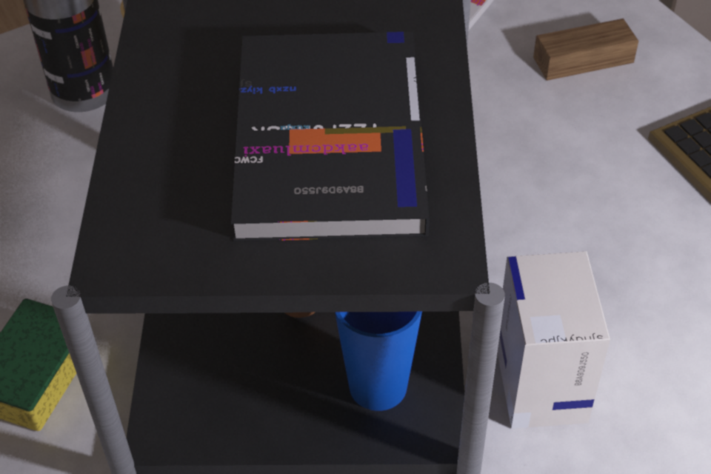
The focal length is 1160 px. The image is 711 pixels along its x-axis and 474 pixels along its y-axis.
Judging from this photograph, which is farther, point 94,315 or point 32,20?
point 32,20

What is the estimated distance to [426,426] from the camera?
0.916 meters

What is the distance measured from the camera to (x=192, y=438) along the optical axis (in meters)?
0.912

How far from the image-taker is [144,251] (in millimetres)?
759

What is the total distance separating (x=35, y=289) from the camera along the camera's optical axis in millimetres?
1034

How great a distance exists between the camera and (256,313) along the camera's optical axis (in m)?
0.991

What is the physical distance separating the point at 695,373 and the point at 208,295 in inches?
17.61

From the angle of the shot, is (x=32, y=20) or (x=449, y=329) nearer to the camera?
(x=449, y=329)

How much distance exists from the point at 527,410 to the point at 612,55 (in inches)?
17.79

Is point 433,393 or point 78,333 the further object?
point 433,393

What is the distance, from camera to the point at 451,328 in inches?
38.49

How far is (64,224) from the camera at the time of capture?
3.556 ft

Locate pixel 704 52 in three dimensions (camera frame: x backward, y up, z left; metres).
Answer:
(-1.229, 0.195, -0.369)

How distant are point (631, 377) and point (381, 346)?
0.802 ft

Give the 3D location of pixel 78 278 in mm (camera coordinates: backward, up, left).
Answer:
(-745, -27, 178)

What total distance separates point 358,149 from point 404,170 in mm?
36

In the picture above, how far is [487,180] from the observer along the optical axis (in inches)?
43.80
